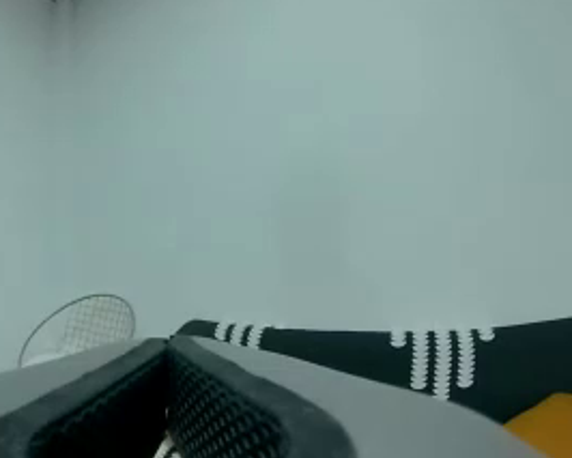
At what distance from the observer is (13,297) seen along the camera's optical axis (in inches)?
48.29

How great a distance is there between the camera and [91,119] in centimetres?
143.3

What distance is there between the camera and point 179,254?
4.250 ft

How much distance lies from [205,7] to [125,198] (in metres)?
0.975

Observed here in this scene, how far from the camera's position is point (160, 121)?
1.309 m

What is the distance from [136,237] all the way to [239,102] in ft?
2.466

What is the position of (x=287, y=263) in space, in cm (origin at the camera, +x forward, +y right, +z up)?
(117.8, 0.6, -12.1)

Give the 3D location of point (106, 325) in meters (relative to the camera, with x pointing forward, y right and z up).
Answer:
(1.317, -0.781, -0.472)

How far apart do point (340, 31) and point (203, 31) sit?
0.600 metres

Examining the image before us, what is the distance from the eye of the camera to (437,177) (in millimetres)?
1039

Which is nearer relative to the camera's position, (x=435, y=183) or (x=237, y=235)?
(x=435, y=183)

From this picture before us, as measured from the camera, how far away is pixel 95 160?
1.423m

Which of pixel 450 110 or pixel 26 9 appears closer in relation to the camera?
pixel 450 110

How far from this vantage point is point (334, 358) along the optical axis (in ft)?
3.494

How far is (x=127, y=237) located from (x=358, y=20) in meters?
1.315

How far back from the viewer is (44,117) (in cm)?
140.1

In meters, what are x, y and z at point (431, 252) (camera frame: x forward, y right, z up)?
(1.054, 0.454, -0.079)

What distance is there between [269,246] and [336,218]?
252mm

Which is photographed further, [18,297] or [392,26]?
[18,297]

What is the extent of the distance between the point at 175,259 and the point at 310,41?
101.4 cm

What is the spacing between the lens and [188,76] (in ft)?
4.145
